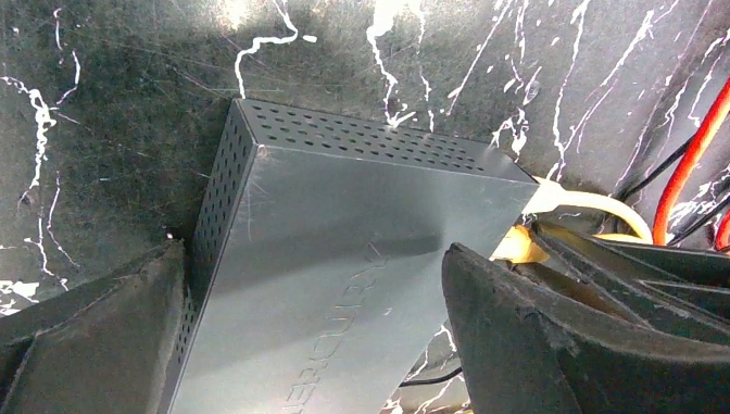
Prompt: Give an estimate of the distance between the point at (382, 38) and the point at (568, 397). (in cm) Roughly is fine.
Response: ~10 centimetres.

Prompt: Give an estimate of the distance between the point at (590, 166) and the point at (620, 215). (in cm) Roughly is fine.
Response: ~4 centimetres.

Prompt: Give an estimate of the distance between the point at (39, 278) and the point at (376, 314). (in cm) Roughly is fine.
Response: ~11 centimetres.

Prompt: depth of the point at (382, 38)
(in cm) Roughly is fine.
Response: ~13 centimetres.

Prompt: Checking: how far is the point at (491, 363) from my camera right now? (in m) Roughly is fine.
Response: ~0.11 metres.

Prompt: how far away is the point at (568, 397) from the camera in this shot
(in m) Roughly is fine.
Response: ~0.08 metres.

